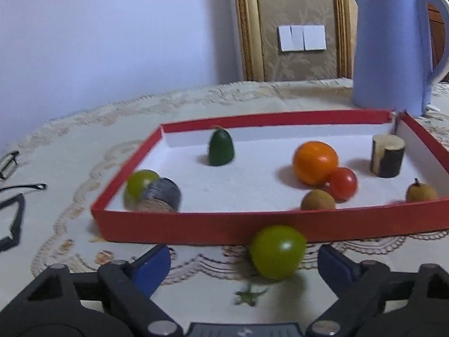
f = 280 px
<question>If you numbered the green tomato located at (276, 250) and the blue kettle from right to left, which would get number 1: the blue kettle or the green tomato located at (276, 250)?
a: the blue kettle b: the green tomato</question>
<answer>a</answer>
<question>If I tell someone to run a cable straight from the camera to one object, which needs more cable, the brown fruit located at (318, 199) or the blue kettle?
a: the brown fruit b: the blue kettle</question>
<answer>b</answer>
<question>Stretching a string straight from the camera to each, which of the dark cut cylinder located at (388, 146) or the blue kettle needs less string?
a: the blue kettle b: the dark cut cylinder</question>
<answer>b</answer>
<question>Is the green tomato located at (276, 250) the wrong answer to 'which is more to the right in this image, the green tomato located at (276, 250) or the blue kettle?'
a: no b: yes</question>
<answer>b</answer>
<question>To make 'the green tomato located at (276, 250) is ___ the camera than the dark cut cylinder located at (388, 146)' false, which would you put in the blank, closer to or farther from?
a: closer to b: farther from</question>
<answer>b</answer>
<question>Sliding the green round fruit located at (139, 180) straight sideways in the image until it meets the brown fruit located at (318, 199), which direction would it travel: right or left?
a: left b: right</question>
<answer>b</answer>
